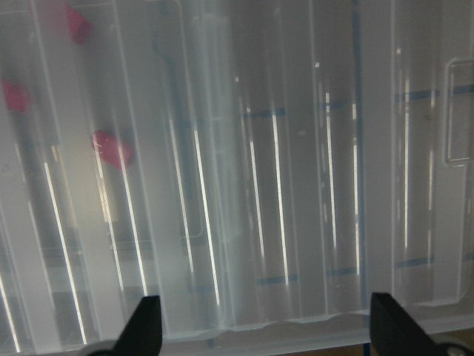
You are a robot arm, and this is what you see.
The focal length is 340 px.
Say whether the arm needs to shift left or right to align with the red block at x=17, y=99. -> left
Should the arm shift up or down, in the image from its camera, to be aimed at the red block at x=17, y=99? -> up
How far must I push the gripper forward so the fingertips line up with the red block at x=17, y=99? Round it. Don't use digits. -> five inches
